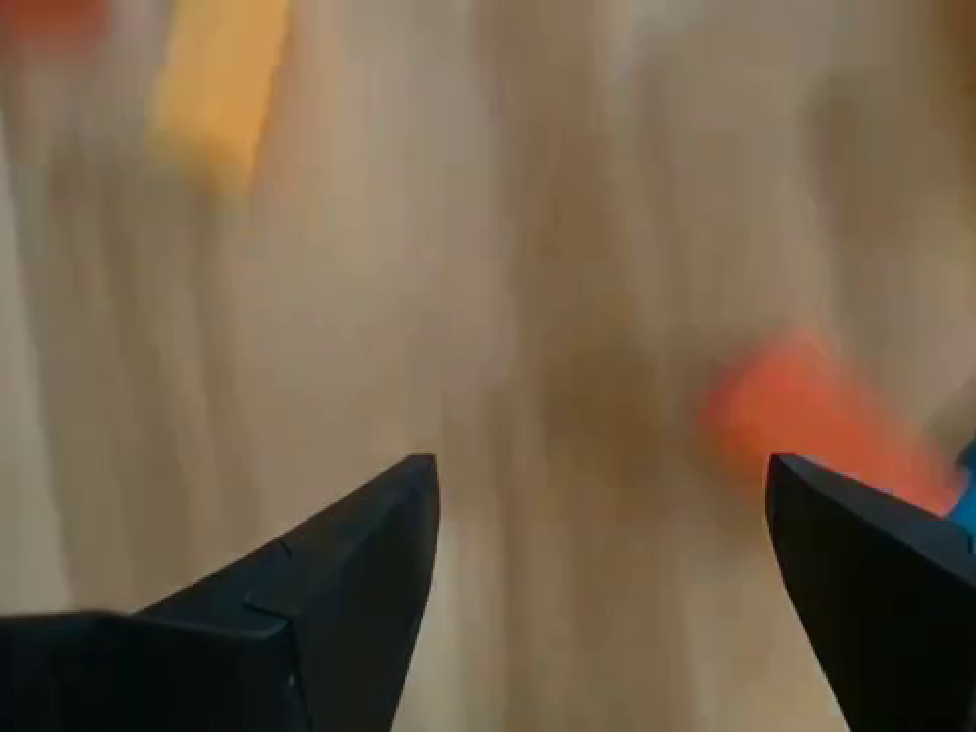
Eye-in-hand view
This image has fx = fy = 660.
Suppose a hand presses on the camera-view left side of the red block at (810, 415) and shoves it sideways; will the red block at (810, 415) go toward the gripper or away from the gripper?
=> away from the gripper
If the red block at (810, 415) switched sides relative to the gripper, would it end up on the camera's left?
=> yes
